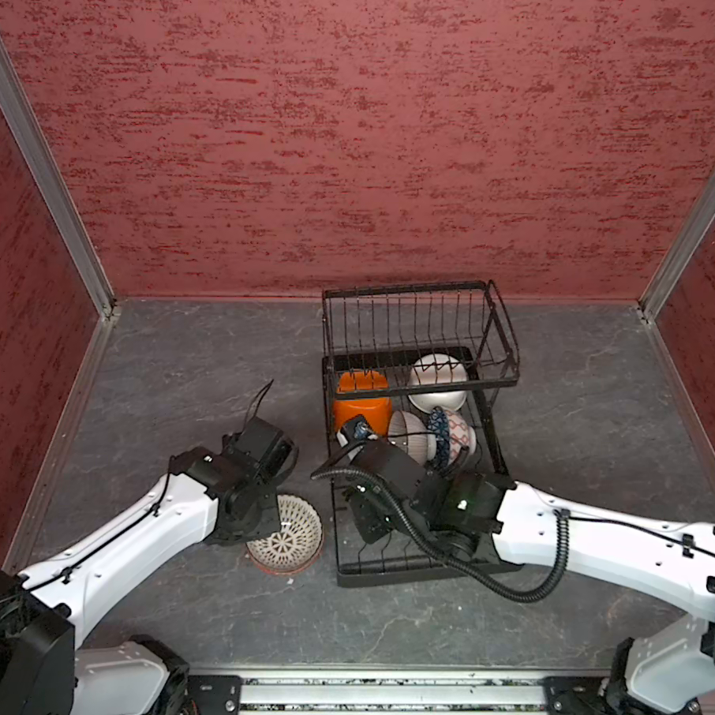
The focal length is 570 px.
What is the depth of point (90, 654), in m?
0.546
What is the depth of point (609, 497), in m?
0.967
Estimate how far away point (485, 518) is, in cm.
54.3
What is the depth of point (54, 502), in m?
0.947
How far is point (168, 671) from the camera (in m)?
0.645
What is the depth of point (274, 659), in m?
0.792
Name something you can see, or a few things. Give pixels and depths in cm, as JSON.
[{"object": "white bowl", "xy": [451, 401], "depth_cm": 100.7}, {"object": "aluminium mounting rail", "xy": [275, 708], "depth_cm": 76.3}]
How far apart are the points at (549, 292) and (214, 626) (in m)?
0.929
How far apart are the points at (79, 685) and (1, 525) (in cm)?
54.5
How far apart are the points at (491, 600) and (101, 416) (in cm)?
74.5
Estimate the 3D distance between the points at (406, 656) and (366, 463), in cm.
37.0
